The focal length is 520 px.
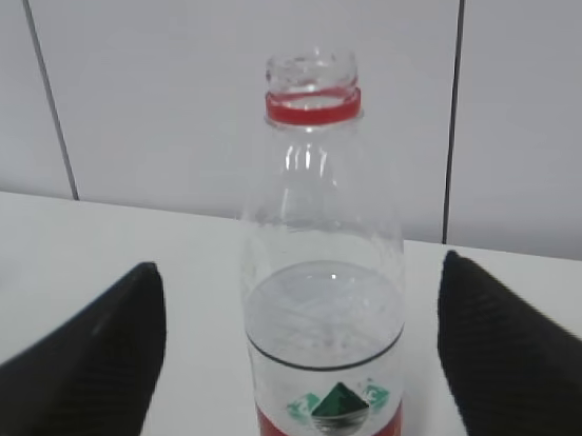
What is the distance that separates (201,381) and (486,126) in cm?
29.3

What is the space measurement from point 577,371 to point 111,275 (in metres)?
0.439

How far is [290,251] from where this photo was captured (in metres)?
0.187

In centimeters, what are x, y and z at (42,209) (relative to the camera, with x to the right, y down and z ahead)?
(-27.4, -1.1, 58.5)

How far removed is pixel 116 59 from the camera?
49.4cm

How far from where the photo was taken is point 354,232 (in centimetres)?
19.1

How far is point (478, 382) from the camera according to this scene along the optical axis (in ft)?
0.328

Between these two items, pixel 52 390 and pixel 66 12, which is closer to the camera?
pixel 52 390

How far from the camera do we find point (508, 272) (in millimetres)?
420

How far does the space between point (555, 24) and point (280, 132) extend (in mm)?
301

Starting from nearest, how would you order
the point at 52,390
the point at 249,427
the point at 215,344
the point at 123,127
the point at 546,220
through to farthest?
1. the point at 52,390
2. the point at 249,427
3. the point at 215,344
4. the point at 546,220
5. the point at 123,127

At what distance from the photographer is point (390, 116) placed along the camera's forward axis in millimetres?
438

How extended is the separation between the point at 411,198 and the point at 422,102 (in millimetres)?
92

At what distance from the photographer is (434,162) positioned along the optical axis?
0.447 m

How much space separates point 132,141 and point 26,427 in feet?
1.641

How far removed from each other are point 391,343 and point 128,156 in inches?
16.65

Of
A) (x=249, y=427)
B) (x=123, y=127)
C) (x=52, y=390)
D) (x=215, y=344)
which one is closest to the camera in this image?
(x=52, y=390)

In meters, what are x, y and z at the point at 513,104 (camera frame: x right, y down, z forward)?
(0.177, -0.090, 0.404)

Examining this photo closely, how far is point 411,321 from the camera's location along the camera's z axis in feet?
1.254

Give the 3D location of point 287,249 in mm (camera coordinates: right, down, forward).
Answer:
(-1, 11, 187)

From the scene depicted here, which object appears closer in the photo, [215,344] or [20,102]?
[215,344]

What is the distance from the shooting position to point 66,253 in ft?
1.650

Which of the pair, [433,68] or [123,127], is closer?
[433,68]
